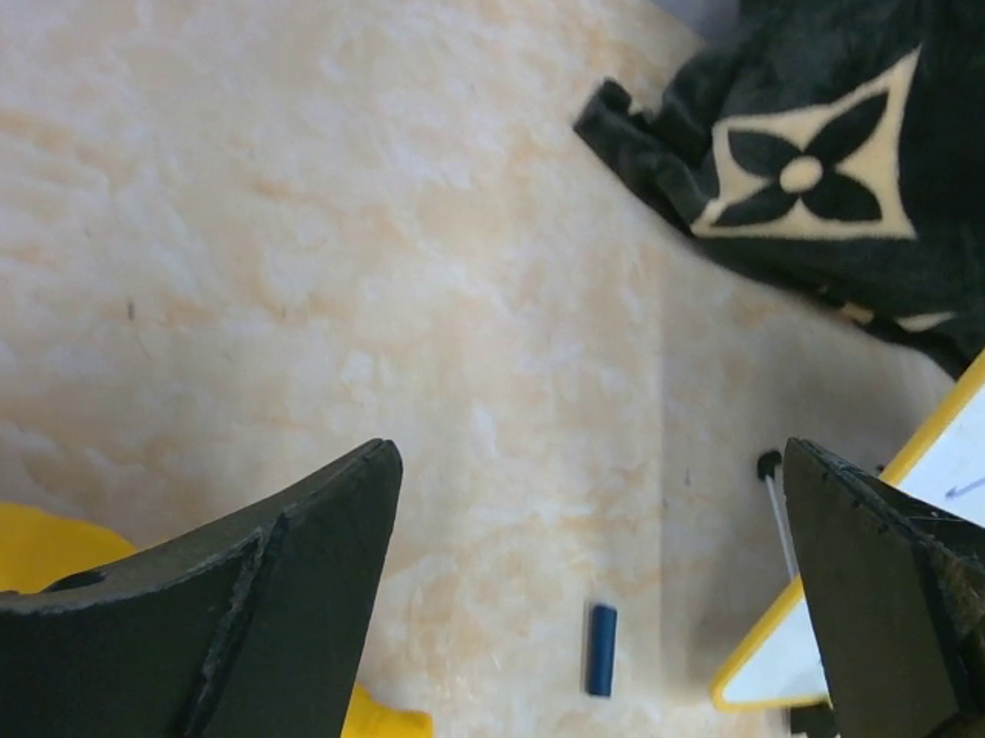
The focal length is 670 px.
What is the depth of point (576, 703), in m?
0.313
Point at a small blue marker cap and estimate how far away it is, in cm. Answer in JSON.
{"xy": [604, 614], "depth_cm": 32.9}
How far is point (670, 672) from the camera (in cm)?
34.7
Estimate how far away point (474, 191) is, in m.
0.373
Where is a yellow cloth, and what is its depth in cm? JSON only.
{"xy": [5, 546], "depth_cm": 18.2}
